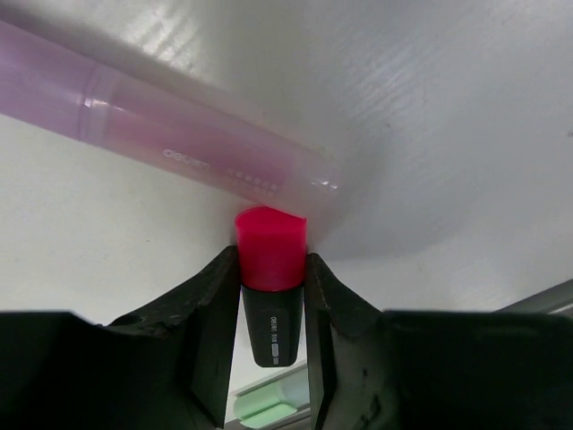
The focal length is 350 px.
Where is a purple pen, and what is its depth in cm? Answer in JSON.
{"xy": [56, 90], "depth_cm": 9.0}
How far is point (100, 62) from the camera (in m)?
0.099
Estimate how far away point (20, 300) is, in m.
0.170
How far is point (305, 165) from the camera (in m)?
0.120
